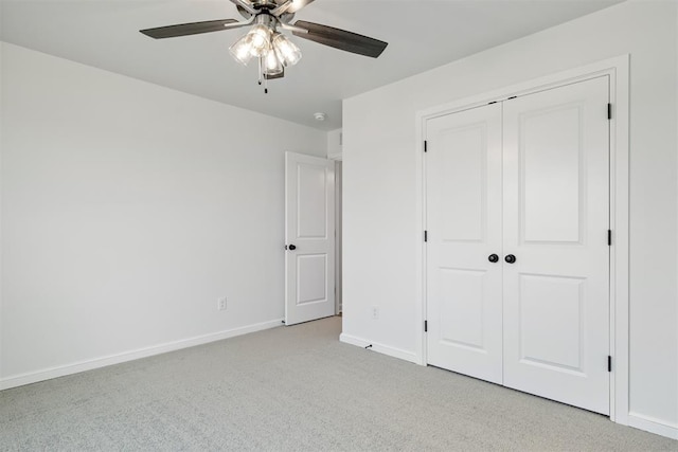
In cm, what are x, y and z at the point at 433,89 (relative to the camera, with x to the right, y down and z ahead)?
(75, -108, 297)

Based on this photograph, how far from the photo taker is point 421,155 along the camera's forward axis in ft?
9.88

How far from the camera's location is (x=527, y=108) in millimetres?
2473

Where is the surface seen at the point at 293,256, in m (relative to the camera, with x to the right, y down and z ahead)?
(-0.51, 0.35, 4.29)

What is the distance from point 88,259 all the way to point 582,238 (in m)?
3.46

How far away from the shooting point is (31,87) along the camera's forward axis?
268 centimetres

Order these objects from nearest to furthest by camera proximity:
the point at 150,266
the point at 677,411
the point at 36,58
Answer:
the point at 677,411
the point at 36,58
the point at 150,266

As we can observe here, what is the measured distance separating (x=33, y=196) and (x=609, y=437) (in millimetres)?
3865

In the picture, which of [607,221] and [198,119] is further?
[198,119]

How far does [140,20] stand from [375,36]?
1452 millimetres

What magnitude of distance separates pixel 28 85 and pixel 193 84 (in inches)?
44.9

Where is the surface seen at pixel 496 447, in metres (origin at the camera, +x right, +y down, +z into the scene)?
(0.78, 1.10, 1.87)

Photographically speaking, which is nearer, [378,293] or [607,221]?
[607,221]

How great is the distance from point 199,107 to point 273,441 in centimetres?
297

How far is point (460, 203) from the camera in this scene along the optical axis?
2.79 m

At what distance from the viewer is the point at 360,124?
3506mm

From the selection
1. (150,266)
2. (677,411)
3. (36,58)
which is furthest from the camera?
(150,266)

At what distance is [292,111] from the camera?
4.02m

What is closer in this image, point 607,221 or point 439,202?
point 607,221

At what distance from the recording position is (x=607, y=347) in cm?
216

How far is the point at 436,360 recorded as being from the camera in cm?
294

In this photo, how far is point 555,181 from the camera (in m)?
2.35

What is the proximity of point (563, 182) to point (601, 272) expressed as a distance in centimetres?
57
